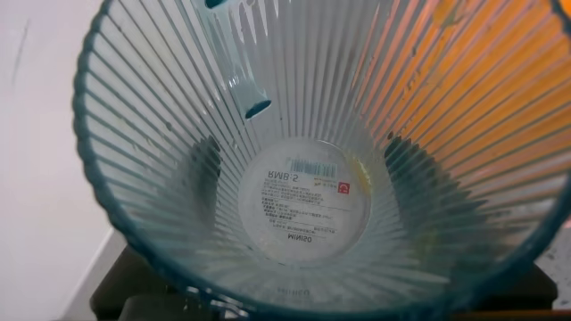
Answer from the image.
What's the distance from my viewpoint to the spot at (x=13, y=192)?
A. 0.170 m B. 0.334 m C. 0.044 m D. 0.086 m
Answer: B.
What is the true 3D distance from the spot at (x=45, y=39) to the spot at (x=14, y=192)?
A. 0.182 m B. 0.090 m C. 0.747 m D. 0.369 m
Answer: A.
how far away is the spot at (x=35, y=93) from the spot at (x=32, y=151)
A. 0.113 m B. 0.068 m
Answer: B.
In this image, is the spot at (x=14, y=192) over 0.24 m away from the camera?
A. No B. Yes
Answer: B.
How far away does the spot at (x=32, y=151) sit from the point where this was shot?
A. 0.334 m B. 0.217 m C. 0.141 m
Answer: A.
